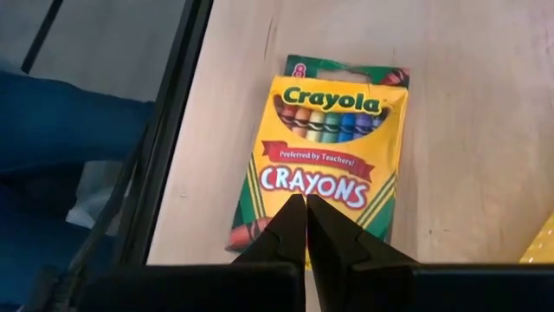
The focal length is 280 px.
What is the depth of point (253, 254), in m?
0.062
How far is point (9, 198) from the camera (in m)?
0.481
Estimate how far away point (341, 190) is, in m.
0.129
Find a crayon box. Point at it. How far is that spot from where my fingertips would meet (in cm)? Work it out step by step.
Where the fingertips would meet: pixel (309, 204), depth ~ 10.9 cm
Crayon box: pixel (325, 152), depth ~ 13.6 cm
Ahead = object depth - fingertip depth = 13.6 - 10.9 = 2.7 cm
Right of the fingertips ~ 1.1 cm
Down from the fingertips ~ -2.0 cm
Straight-line distance = sqrt(ahead**2 + right**2 + down**2) = sqrt(2.7**2 + 1.1**2 + (-2.0)**2) = 3.5 cm
